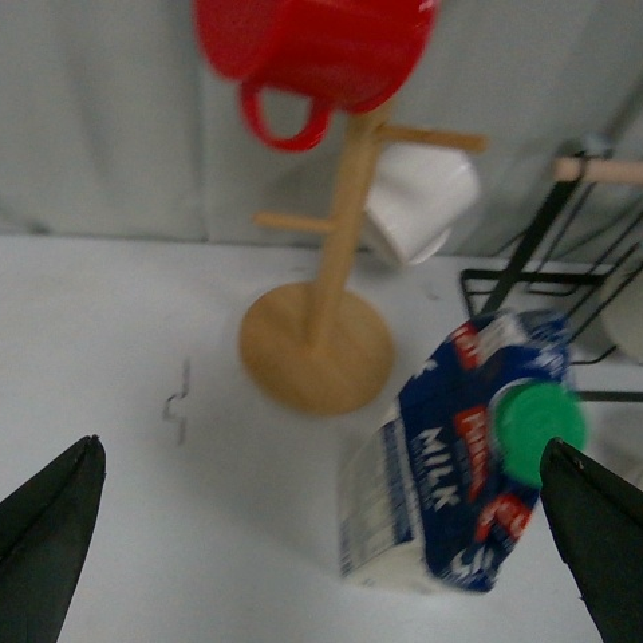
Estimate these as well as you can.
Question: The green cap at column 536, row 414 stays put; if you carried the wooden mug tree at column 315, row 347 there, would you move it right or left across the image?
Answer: Right.

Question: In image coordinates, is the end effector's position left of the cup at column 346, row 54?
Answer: Yes.

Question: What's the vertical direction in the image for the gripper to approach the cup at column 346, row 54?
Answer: Up.

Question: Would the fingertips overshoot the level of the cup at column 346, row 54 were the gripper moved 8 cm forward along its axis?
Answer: No.

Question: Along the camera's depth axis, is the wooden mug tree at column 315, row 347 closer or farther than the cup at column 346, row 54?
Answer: Farther.

